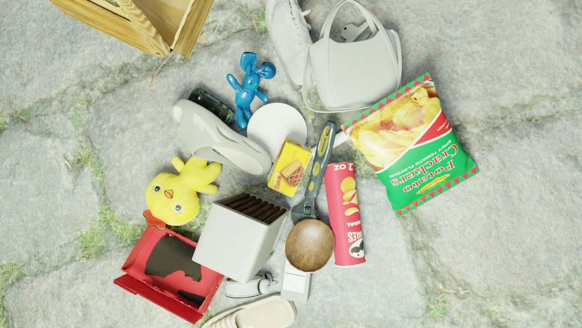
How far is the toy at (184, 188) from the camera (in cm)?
96.7
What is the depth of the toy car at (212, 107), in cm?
96.5
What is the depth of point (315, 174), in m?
0.885
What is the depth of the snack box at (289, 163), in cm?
91.0
